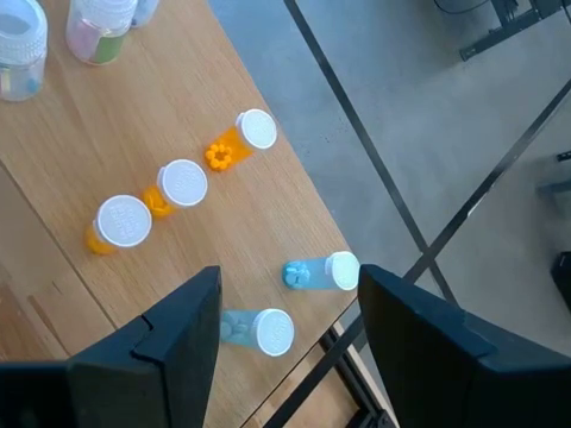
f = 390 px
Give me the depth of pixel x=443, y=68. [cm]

249.5 centimeters

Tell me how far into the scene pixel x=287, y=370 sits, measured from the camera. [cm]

29.4 centimeters

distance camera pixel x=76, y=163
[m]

0.232 meters

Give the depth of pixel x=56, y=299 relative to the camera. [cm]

33.6 centimeters

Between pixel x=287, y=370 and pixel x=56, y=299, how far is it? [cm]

21.7 centimeters

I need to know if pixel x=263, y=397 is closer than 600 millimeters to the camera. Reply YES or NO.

YES

